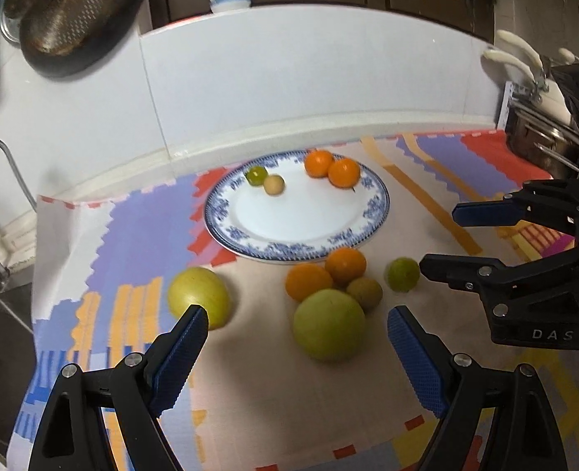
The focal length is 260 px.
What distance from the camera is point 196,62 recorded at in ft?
0.902

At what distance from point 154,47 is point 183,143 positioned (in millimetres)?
161

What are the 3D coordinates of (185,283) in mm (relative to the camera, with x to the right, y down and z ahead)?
(-75, 34, 170)

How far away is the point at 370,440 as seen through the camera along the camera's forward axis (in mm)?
117

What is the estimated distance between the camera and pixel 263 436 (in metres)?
0.127

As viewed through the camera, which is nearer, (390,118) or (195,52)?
(195,52)

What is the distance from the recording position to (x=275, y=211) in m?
0.292

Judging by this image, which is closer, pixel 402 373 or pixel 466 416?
pixel 466 416

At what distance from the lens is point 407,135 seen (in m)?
0.407

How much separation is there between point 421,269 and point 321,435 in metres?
0.123

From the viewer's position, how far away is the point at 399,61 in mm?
326

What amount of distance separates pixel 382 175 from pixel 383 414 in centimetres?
30.1

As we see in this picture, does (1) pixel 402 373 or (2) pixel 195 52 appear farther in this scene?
(2) pixel 195 52

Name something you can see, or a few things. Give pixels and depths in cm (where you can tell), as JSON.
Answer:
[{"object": "small tan fruit", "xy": [274, 184], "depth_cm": 30.7}, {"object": "big green fruit", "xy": [328, 324], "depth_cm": 14.6}, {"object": "small green fruit", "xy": [256, 175], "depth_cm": 32.5}, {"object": "blue-rimmed white plate", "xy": [296, 243], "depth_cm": 24.5}, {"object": "small olive fruit", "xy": [364, 293], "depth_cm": 17.9}, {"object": "yellow-green fruit", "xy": [200, 300]}]

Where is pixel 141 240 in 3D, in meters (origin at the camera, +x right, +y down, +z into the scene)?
(-0.187, 0.006, 0.283)

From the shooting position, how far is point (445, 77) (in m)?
0.354

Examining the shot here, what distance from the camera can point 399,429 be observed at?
0.387ft

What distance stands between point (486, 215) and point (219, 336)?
0.220 metres
